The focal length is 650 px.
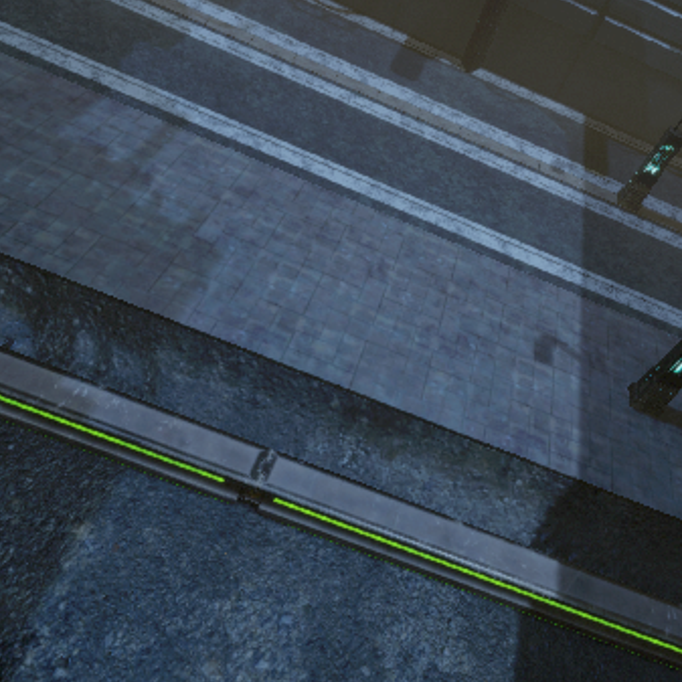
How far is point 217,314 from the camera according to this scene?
37.6 ft

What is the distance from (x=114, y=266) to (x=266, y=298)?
102 inches

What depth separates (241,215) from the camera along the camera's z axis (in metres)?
13.2

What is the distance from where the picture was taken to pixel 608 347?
44.5ft

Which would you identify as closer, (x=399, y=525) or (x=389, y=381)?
(x=399, y=525)

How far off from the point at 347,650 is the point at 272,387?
421 cm

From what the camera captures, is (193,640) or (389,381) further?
(389,381)

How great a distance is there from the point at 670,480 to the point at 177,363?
9172mm

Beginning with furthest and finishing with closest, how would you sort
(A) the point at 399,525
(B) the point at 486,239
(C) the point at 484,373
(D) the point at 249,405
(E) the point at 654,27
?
(E) the point at 654,27, (B) the point at 486,239, (C) the point at 484,373, (D) the point at 249,405, (A) the point at 399,525

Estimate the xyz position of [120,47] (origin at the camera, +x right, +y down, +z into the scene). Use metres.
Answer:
(-5.19, -7.06, 15.84)

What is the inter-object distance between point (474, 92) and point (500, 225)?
658cm

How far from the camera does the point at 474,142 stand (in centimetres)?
1760

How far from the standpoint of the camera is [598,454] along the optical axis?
38.1 ft

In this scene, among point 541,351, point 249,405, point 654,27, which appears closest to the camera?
point 249,405

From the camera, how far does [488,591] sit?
34.3 ft

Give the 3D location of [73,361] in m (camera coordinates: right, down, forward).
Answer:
(-4.29, 0.29, 11.28)

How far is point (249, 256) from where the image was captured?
494 inches

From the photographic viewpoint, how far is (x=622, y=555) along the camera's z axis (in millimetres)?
11308

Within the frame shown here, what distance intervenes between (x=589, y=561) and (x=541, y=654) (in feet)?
6.29

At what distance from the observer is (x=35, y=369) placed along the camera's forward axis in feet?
34.2

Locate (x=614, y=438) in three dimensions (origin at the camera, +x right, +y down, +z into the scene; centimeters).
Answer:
(525, 184, 1196)

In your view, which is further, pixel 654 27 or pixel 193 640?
pixel 654 27

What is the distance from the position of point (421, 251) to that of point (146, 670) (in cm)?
900
